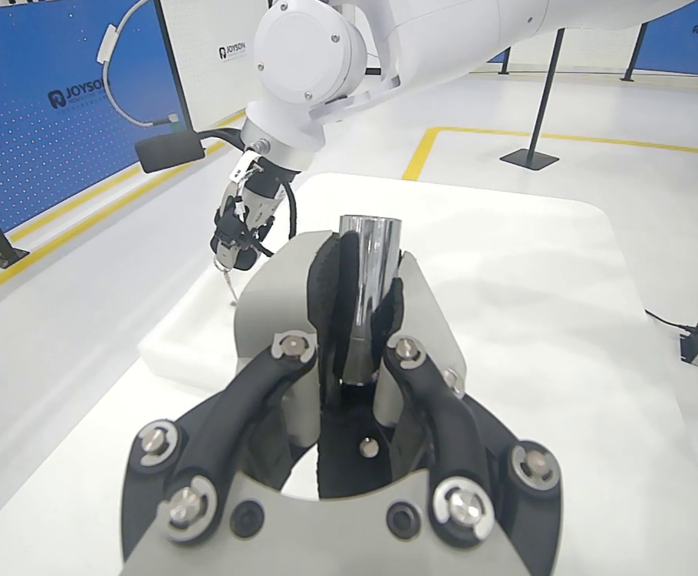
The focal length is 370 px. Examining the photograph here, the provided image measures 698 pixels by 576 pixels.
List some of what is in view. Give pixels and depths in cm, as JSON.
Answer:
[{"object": "chrome cylinder", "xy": [370, 250], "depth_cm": 11.3}]

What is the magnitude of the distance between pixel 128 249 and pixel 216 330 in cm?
160.4

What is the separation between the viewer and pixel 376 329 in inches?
4.57

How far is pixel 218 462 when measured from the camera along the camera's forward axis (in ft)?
0.228

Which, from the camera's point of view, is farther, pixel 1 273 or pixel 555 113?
pixel 555 113

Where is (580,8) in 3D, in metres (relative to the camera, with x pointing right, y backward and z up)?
(0.195, -0.286, 0.233)

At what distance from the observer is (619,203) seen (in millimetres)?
1989

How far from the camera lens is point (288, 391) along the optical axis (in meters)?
0.089

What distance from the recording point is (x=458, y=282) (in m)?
0.548

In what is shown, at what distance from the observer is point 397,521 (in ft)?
0.213

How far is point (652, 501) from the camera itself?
32.2 centimetres

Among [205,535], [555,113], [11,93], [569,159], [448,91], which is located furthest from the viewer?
[448,91]

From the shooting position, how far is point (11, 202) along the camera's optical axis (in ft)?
5.482

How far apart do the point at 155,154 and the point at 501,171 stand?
2.401m

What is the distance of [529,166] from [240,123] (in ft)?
8.246

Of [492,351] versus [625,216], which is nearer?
[492,351]

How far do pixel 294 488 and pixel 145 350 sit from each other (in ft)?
0.723

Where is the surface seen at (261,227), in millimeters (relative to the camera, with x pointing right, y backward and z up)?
(-94, -391, 65)
